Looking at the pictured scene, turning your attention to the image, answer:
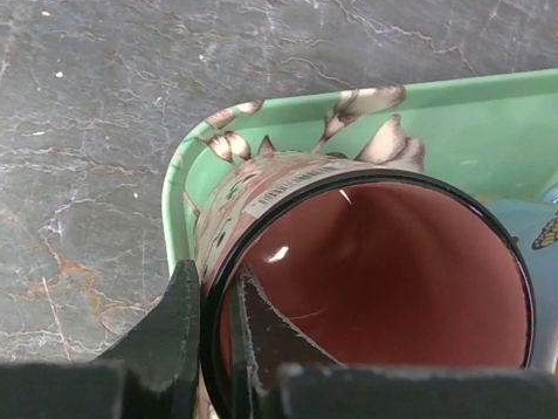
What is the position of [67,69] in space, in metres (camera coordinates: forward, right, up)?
(0.214, -0.093, 0.062)

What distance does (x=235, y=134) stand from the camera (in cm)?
23.6

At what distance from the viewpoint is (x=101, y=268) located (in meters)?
0.23

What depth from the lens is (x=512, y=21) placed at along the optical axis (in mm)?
278

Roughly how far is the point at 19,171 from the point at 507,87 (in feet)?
0.79

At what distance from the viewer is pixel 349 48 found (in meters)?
0.25

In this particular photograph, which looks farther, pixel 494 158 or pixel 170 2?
pixel 494 158

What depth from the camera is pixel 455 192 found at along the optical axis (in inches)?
4.97

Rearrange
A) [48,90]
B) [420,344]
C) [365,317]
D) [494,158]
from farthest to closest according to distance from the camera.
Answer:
[494,158]
[48,90]
[365,317]
[420,344]

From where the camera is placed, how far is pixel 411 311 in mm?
168

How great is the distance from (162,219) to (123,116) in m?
0.05

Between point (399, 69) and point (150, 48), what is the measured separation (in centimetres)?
12.4

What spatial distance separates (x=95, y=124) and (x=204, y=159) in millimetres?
52

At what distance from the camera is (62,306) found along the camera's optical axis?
22.7cm

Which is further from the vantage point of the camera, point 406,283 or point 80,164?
point 80,164

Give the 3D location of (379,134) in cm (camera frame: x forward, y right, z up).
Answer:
(25.9, 4.9, 3.8)

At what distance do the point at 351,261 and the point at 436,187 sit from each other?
0.07 metres

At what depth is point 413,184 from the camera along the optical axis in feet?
0.42

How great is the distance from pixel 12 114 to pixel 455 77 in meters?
0.22

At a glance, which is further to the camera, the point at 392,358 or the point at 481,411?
the point at 392,358

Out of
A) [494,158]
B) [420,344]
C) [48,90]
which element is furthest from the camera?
[494,158]

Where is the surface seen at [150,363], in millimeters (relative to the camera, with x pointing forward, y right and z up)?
(73, -19, -23)

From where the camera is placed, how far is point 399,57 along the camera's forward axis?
0.857 ft
